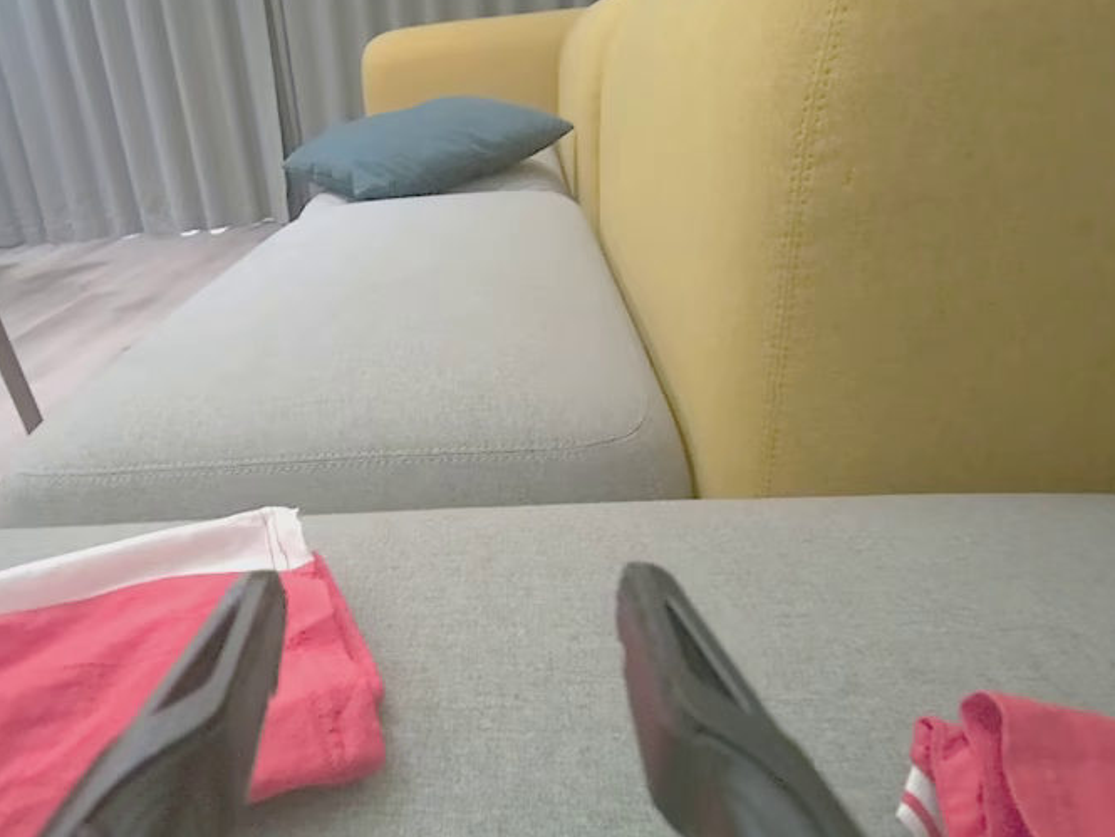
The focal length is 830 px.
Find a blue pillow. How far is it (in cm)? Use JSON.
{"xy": [406, 153], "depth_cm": 157.3}
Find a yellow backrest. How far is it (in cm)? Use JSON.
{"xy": [956, 140], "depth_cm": 41.9}
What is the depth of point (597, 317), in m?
0.806
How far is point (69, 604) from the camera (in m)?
0.315
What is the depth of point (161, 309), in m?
2.495
